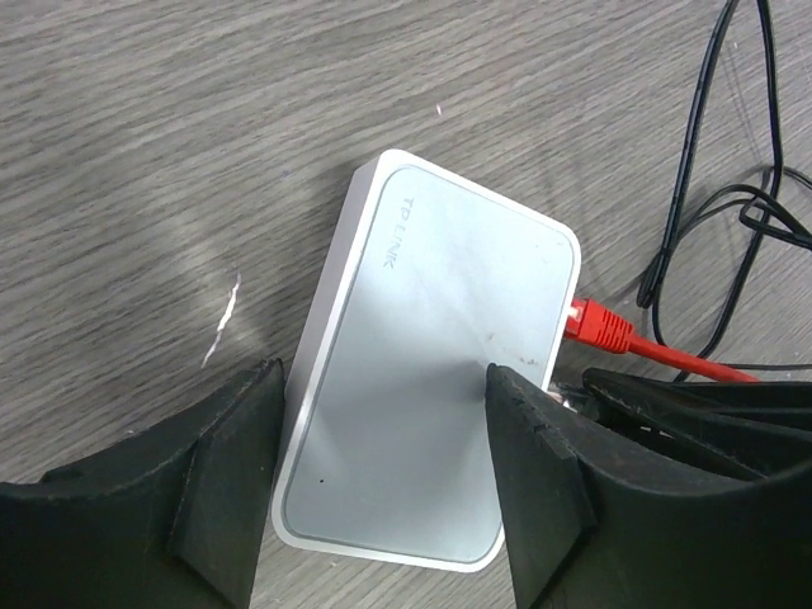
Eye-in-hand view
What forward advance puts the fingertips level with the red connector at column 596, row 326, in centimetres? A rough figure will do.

2

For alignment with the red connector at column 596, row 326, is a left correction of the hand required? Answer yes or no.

no

